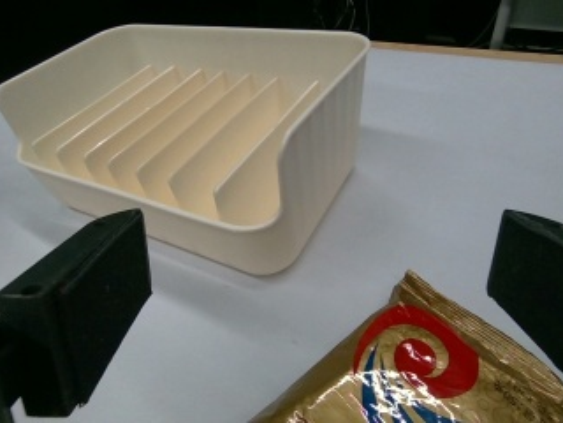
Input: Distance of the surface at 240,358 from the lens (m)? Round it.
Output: 0.19 meters
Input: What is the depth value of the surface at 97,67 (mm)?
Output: 312 millimeters
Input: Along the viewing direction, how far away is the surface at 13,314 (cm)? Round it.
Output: 6 centimeters
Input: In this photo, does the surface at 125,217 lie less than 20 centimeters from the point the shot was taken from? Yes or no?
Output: yes
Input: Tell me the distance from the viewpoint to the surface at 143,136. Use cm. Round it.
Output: 24 centimeters
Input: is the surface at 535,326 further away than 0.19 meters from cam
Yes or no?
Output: no
